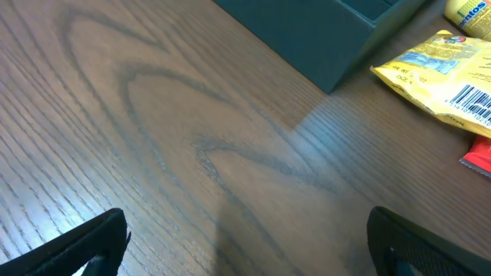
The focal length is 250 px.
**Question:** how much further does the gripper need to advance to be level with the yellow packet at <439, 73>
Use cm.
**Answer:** ~14.3 cm.

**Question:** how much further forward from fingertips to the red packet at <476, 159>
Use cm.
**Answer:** ~11.0 cm.

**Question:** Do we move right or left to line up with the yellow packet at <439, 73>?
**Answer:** Right.

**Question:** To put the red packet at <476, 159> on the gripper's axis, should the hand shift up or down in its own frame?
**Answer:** Down.

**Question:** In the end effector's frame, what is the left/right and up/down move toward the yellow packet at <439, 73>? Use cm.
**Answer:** Right 16.6 cm; up 3.3 cm.

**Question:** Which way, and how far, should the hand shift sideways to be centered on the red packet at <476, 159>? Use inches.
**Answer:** Right 7.7 in.

